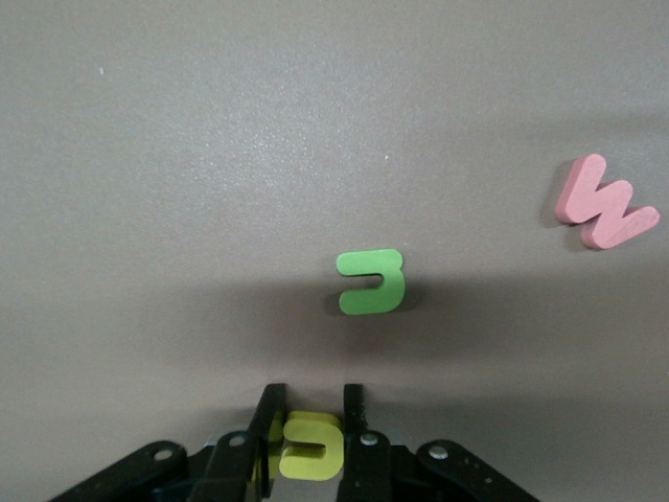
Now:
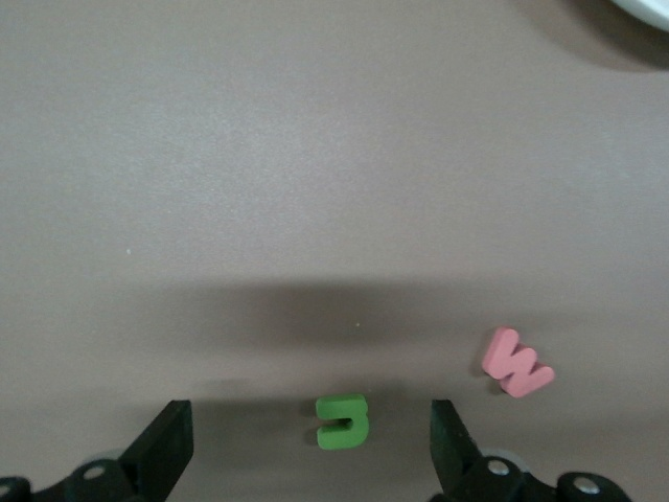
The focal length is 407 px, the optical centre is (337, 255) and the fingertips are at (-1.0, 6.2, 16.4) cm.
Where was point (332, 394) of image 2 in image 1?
[356, 249]
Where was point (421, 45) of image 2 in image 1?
out of view
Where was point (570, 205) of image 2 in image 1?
out of view
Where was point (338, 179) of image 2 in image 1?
out of view
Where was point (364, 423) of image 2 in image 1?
[398, 279]
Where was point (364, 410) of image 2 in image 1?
[397, 262]
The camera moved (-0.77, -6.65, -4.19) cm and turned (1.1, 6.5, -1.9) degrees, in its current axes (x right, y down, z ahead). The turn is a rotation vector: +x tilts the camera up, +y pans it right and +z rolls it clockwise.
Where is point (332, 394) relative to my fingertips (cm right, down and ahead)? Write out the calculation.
In image 1: (356, 249)
Lens distortion: small
Corrected for the turn = (356, 249) rotated by (-1.1, -6.5, 1.9) degrees = (310, 257)
Parallax in y = 257 − 394 = -137 px
Pixels from centre = 257 − 255 = 2 px
Depth = (focal length × move down − pixels from centre × move ahead) ÷ parallax = (407 × (-6.65) − 2 × (-4.19)) ÷ (-137) = (-2706.55 − (-8.38)) ÷ (-137) = -2698.17 ÷ (-137) = 19.7 cm
Right of the camera = (x − centre x) × depth ÷ focal length = (332 − 337) × 19.7 ÷ 407 = -0.2 cm
Down from the camera = (y − centre y) × depth ÷ focal length = (394 − 255) × 19.7 ÷ 407 = 6.7 cm
From the fingertips = (right, down, depth) − fingertips = (-0.2, 6.7, 19.7) − (-1.0, 6.2, 16.4) = (0.8, 0.5, 3.3) cm
Would the fingertips close on that exact spot? no
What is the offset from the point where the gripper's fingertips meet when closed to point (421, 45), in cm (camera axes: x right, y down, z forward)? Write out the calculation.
In image 1: out of view, so can't triangulate
Estimated depth ≈ 19.1 cm
Right of the camera ≈ 4.0 cm
Down from the camera ≈ -10.0 cm
From the fingertips = (right, down, depth) − fingertips = (4.0, -10.0, 19.1) − (-1.0, 6.2, 16.4) = (5.0, -16.2, 2.7) cm
Would the fingertips close on that exact spot? no
